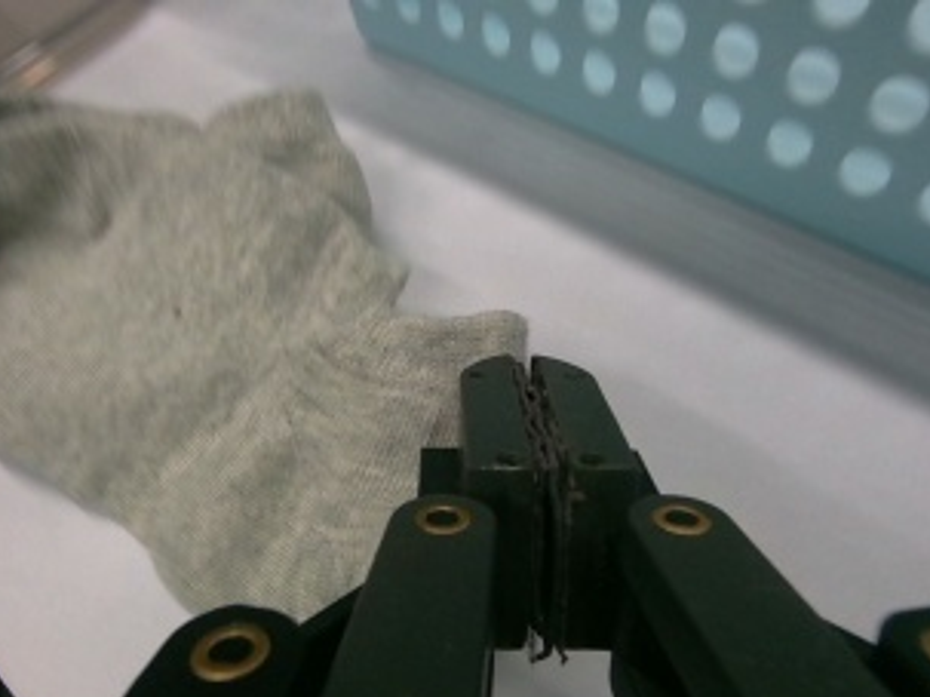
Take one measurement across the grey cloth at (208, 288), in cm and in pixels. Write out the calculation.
Actual size ≈ 9.8 cm
Endpoints: (54, 483), (333, 133)
Size in the image = √((333 − 54)² + (483 − 133)²) = 448 px
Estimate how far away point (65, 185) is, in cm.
15.2
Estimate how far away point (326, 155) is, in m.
0.16
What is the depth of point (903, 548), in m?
0.11
